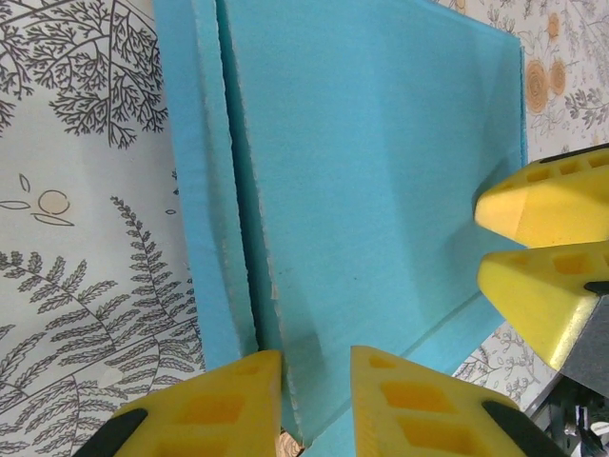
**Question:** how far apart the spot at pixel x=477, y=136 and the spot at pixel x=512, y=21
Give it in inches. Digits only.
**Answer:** 5.4

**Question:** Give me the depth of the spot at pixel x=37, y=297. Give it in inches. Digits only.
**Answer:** 4.2

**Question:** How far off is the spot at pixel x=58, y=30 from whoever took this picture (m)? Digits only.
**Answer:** 0.105

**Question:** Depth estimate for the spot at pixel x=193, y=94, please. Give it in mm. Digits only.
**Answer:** 90

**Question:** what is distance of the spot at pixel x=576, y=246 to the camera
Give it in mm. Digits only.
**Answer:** 122

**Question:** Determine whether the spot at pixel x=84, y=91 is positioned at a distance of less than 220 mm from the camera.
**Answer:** yes

